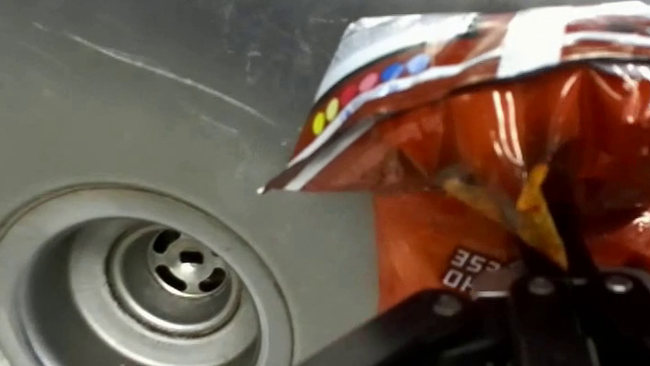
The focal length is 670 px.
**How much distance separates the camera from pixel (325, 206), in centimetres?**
22.3 cm.

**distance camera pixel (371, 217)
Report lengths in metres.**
0.221 m.

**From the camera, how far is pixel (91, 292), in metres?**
0.291 m.

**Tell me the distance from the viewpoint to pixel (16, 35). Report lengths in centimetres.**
21.8 cm.

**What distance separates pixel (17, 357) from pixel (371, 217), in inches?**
6.0 in.

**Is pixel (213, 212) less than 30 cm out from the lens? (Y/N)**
Y.

